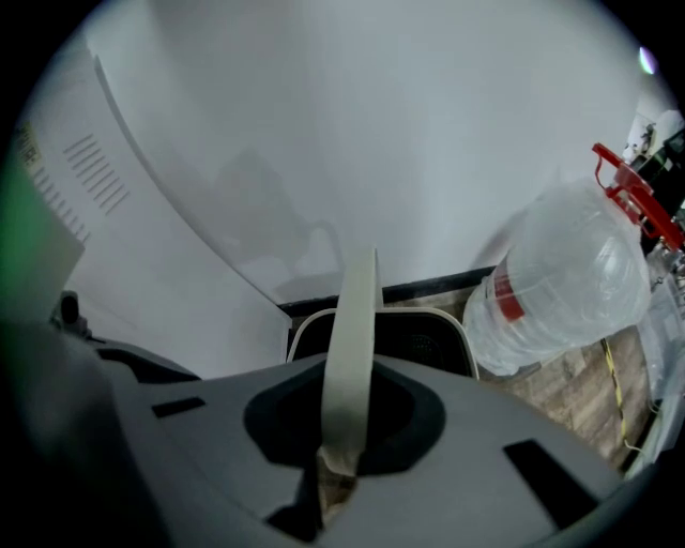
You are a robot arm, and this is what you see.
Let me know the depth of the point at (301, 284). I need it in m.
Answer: 0.412 m or so.
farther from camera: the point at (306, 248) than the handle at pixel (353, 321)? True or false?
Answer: True.
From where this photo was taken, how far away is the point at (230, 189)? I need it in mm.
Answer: Roughly 196 mm from the viewpoint.
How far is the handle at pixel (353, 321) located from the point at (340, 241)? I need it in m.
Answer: approx 0.234 m
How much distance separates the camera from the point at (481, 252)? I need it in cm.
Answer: About 35.6 cm.
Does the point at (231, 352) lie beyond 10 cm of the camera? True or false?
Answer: True.
